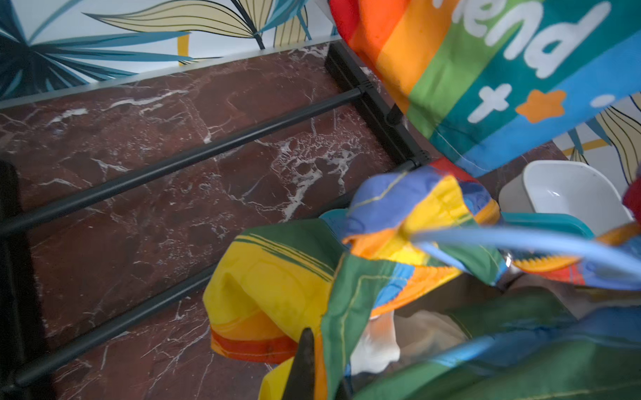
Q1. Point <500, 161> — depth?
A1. 20.5 cm

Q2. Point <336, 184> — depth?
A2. 39.1 cm

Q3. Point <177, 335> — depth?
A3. 27.8 cm

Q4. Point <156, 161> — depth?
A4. 35.5 cm

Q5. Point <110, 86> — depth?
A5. 39.4 cm

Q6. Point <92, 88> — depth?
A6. 39.5 cm

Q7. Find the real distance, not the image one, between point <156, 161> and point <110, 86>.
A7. 16.9 cm

